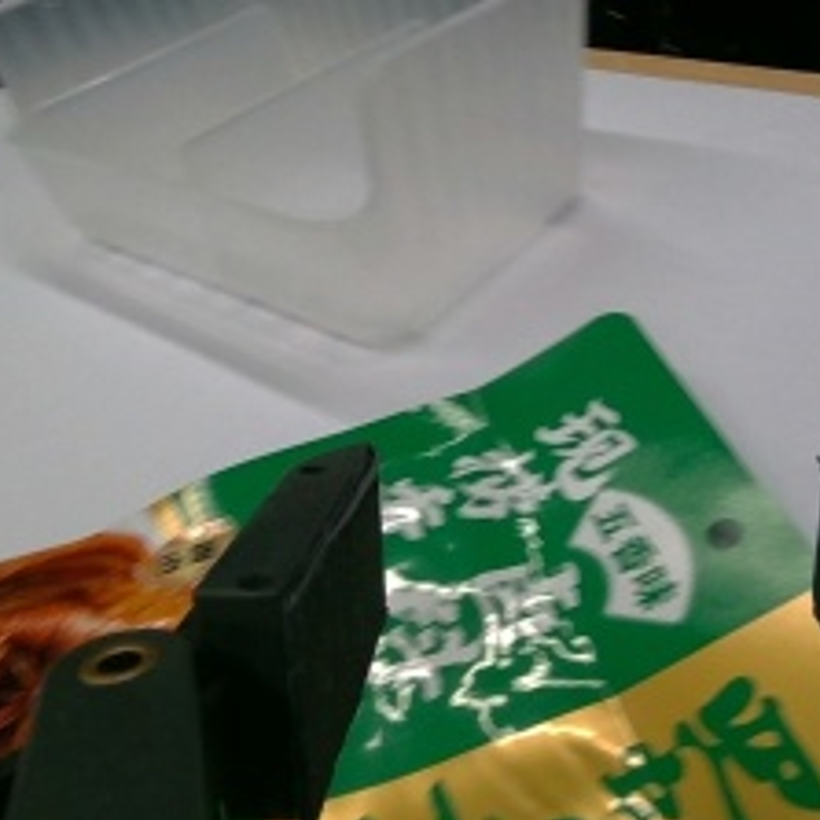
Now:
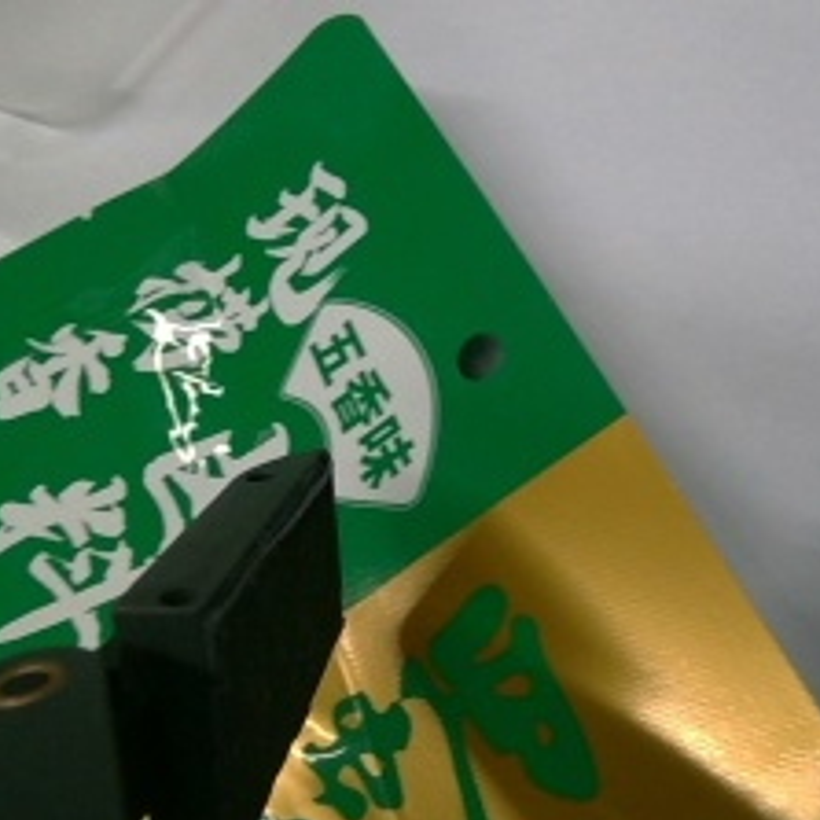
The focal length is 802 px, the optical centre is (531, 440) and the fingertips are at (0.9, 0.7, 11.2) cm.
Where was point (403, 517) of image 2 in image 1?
[673, 630]
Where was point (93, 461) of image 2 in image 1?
[433, 570]
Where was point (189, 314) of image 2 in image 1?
[494, 484]
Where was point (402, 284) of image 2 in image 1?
[662, 484]
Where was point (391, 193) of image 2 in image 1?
[651, 425]
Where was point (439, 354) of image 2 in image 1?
[693, 531]
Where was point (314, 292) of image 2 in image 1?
[593, 481]
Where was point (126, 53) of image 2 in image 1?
[424, 307]
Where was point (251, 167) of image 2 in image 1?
[540, 395]
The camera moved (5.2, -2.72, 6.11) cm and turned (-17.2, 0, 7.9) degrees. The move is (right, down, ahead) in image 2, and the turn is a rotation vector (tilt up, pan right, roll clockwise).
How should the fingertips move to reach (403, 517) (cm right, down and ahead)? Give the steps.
Match in image 1: (673, 630)
Lens distortion: small
Corrected for the turn = (673, 630) rotated by (17.2, 0, -7.9) degrees = (678, 366)
Disparity in x = 678 - 403 = 275 px
Pixels from centre = 678 - 531 = 147 px
Depth = (focal length * move right - pixels from centre * move ahead) / disparity = (802 * 5.2 - 147 * 6.11) / 275 = (4170.4 - 898.17) / 275 = 3272.23 / 275 = 11.9 cm
Right of the camera = (x - centre x) * depth / focal length = (403 - 531) * 11.9 / 802 = -1.9 cm
Down from the camera = (y - centre y) * depth / focal length = (517 - 440) * 11.9 / 802 = 1.1 cm
From the fingertips = (right, down, depth) - fingertips = (-1.9, 1.1, 11.9) - (0.9, 0.7, 11.2) = (-2.8, 0.4, 0.7) cm
Would the fingertips close on that exact spot? maybe
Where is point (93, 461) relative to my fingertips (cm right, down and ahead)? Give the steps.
Match in image 1: (433, 570)
Lens distortion: small
Corrected for the turn = (433, 570) rotated by (17.2, 0, -7.9) degrees = (436, 340)
Disparity in x = 436 - 93 = 343 px
Pixels from centre = 436 - 531 = -95 px
Depth = (focal length * move right - pixels from centre * move ahead) / disparity = (802 * 5.2 - (-95) * 6.11) / 343 = (4170.4 - (-580.45)) / 343 = 4750.85 / 343 = 13.9 cm
Right of the camera = (x - centre x) * depth / focal length = (93 - 531) * 13.9 / 802 = -7.6 cm
Down from the camera = (y - centre y) * depth / focal length = (461 - 440) * 13.9 / 802 = 0.4 cm
From the fingertips = (right, down, depth) - fingertips = (-7.6, 0.4, 13.9) - (0.9, 0.7, 11.2) = (-8.5, -0.3, 2.7) cm
Would the fingertips close on that exact spot? no
